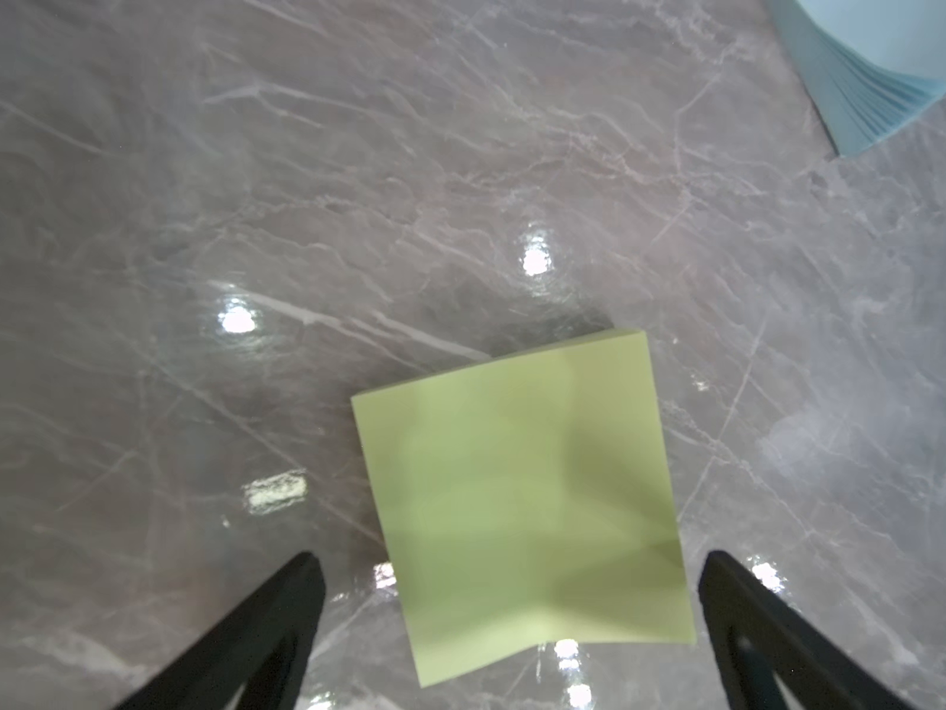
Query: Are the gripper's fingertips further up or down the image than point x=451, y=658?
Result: up
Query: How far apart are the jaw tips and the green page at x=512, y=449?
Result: ~0.027 meters
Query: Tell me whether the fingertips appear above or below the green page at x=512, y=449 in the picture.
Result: below
